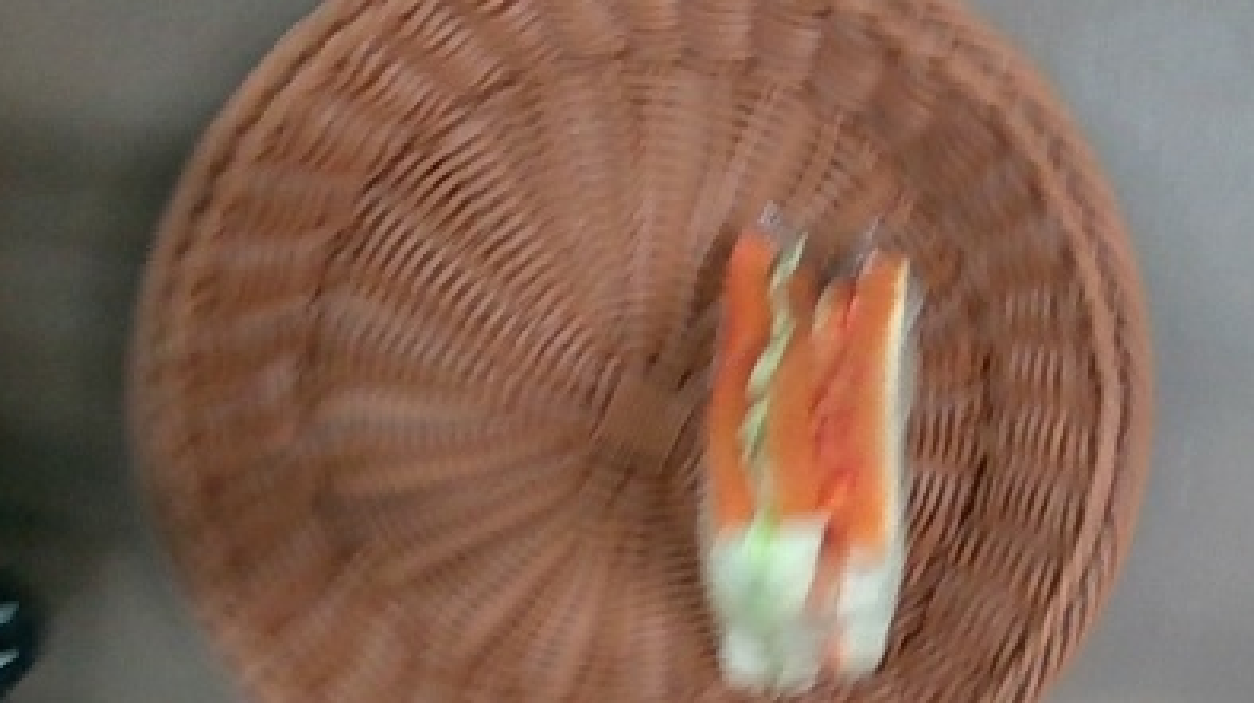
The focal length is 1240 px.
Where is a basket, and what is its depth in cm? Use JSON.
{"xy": [399, 411], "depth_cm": 39.6}
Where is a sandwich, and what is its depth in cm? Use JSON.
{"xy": [810, 456], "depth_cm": 32.3}
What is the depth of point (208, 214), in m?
0.339
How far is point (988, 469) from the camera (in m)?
0.400
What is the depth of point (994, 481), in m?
0.397
